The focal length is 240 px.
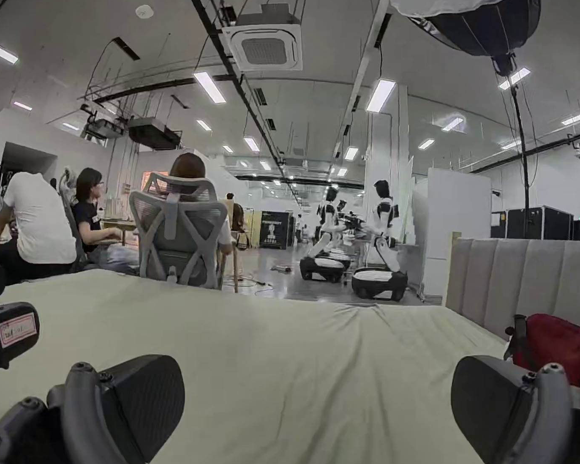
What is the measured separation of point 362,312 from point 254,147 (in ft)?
24.16

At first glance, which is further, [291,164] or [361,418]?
[291,164]

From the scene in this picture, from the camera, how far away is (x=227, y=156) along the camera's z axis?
305.10 inches

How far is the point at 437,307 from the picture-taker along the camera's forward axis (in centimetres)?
95.6

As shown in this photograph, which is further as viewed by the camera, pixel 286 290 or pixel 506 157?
pixel 506 157

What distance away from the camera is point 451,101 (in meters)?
5.05

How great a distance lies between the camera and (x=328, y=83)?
5.47 meters

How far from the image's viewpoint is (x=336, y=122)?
690.7 centimetres

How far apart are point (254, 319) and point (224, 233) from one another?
1.999ft

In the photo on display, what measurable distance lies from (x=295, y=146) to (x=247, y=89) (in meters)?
3.36

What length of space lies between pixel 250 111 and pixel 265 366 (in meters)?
5.93

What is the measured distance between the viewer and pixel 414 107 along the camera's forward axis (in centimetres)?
556.2

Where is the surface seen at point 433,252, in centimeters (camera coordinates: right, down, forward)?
(182.4, 26.3, 269.9)

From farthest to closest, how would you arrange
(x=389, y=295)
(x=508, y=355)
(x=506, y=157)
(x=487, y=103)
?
1. (x=506, y=157)
2. (x=487, y=103)
3. (x=389, y=295)
4. (x=508, y=355)

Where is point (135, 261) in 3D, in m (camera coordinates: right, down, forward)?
(-1.213, 0.216, 1.644)

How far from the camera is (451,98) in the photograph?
4.92 meters

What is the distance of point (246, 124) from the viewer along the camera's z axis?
273.08 inches

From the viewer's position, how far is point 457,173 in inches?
101.98

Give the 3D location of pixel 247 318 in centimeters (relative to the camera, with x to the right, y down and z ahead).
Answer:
(-15.3, 30.1, 80.5)

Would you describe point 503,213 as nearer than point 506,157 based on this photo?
Yes

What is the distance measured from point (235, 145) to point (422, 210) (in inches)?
254.56

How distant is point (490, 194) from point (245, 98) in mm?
4975

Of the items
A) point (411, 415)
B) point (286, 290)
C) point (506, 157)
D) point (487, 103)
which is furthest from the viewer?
point (506, 157)
